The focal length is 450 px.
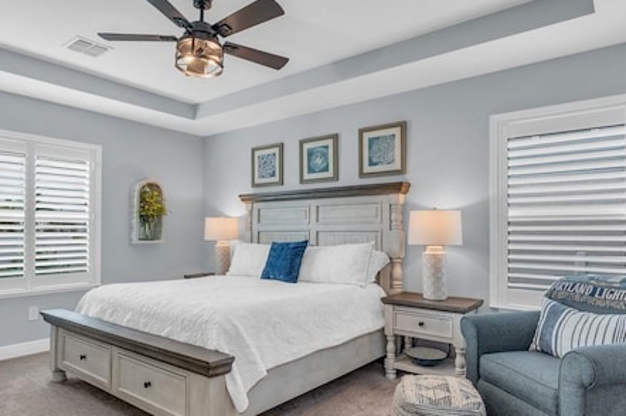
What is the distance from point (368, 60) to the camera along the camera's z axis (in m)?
3.88

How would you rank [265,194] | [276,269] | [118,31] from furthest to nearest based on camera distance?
[265,194] → [276,269] → [118,31]

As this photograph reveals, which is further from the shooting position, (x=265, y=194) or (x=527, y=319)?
(x=265, y=194)

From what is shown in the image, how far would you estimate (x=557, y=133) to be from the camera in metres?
3.55

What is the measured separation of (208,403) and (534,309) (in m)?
2.62

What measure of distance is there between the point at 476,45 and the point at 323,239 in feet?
7.45

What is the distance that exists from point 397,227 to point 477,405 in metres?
2.05

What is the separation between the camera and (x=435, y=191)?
4125mm

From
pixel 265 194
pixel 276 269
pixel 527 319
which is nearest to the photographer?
pixel 527 319

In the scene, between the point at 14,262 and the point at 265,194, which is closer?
the point at 14,262

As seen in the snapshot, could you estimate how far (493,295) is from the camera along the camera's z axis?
373cm

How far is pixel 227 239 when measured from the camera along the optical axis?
5.33 m

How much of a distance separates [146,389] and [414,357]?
2.10m

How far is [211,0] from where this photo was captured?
2.93 meters

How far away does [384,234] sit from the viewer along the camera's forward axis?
168 inches

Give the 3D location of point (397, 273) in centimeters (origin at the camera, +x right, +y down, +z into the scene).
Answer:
(78, 62, 418)

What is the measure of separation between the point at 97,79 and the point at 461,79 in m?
3.44

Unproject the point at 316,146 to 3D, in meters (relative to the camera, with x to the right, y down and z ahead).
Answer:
(0.03, -0.67, 4.95)

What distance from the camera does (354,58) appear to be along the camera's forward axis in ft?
13.0

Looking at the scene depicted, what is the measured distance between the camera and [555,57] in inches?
141

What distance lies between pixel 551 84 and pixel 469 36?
82cm

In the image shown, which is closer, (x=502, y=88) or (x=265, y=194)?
(x=502, y=88)

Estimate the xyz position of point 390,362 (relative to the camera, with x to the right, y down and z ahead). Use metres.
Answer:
(0.64, 1.30, 3.70)
